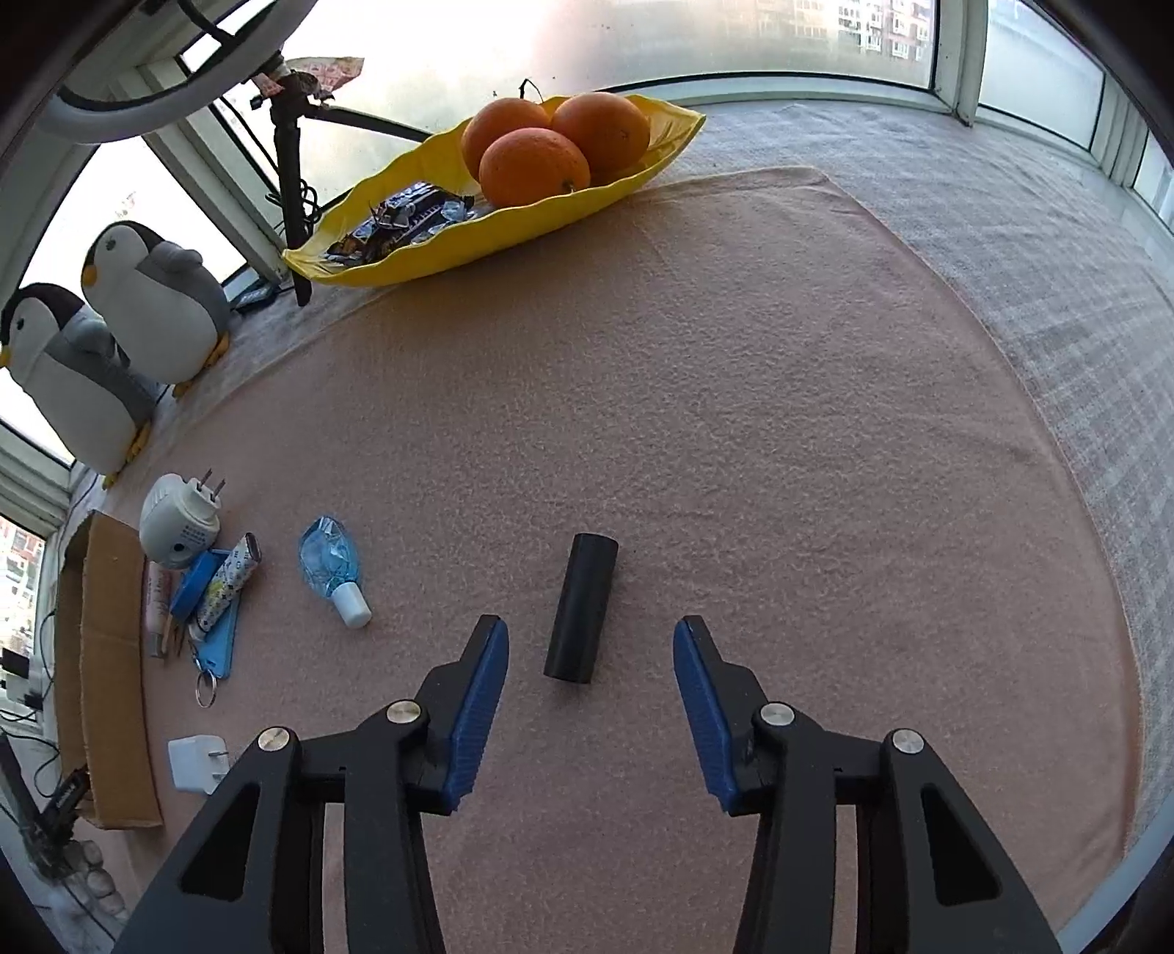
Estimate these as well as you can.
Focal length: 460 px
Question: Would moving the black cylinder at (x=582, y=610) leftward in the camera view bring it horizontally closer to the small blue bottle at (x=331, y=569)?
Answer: yes

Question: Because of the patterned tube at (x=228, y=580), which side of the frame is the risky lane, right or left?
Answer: left

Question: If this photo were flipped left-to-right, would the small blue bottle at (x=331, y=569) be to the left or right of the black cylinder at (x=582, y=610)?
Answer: right

